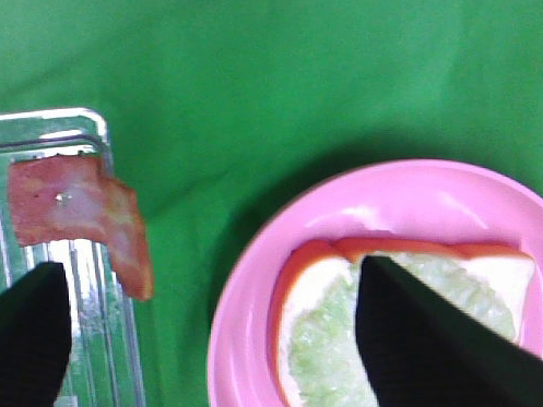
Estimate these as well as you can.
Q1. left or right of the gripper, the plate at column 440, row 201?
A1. right

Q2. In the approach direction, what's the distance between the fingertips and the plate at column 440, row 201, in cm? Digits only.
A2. 15.1

